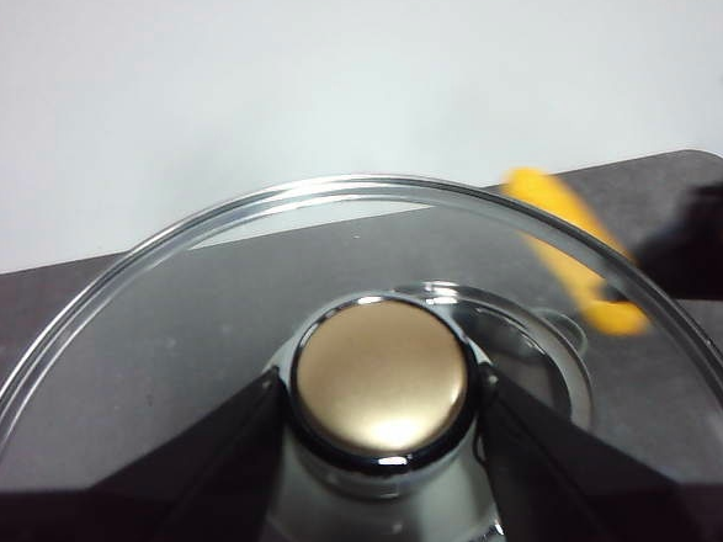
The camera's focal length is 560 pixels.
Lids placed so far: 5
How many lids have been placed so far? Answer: 5 lids
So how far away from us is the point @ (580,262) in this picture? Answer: It's about 8.5 inches away.
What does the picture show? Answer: A clear glass lid with a round metallic knob is in front of the gripper, above a dark grey surface with a blurry yellow object on it.
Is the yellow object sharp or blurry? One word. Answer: Blurry
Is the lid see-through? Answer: Yes, it's clear.
